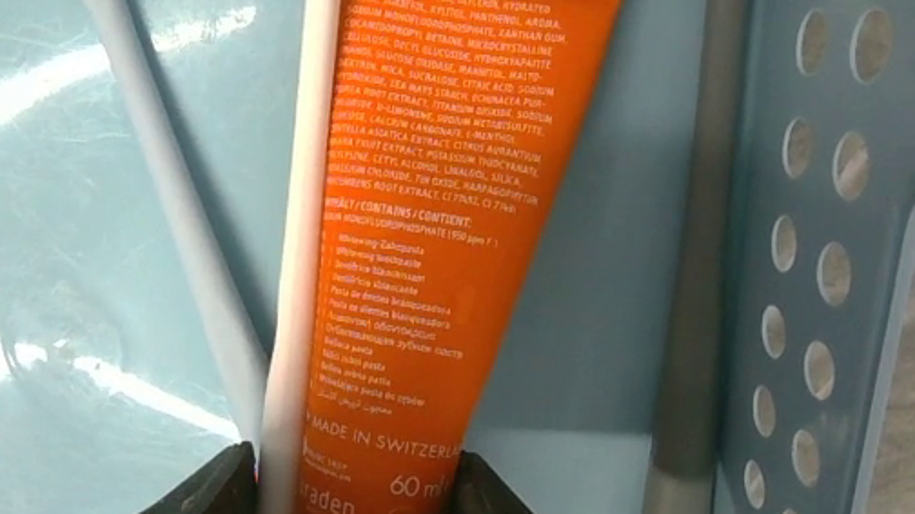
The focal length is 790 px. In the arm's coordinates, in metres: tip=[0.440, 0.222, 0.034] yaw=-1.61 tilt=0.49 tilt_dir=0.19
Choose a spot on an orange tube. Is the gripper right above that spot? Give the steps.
Orange tube: at (476, 24)
Spot straight below the gripper: (350, 465)
Offset right in the image ≈ 0.020 m
Offset up in the image ≈ 0.076 m
Image right, in the arm's axes = (cos(yaw), sin(yaw)) = (cos(-1.61), sin(-1.61)) = (-0.039, -0.999)
Image up, in the arm's axes = (-sin(yaw), cos(yaw)) = (0.999, -0.039)
Move = offset right * image right + offset up * image up = 0.020 * (-0.039, -0.999) + 0.076 * (0.999, -0.039) = (0.075, -0.023) m
Goal = tip + move = (0.440, 0.222) + (0.075, -0.023) = (0.515, 0.199) m
Distance to move = sqrt(0.075^2 + (-0.023)^2) = 0.078 m
Lined up (within 0.02 m)? 0.078 >= 0.02, so no
